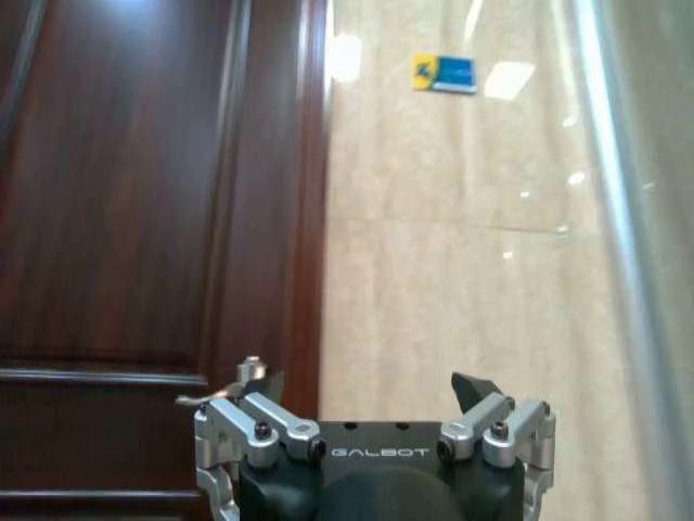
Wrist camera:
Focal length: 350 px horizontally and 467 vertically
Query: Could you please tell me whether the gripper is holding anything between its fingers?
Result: No, it isn't.
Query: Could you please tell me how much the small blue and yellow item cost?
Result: Sorry, I can't tell from the photo.
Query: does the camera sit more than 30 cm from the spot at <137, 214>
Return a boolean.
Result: true
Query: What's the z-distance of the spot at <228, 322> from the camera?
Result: approx. 63.9 cm
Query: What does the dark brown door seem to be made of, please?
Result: It seems to be wood.
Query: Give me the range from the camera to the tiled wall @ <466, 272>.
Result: approx. 58.1 cm
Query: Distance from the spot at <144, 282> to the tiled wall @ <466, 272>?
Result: approx. 57.5 cm
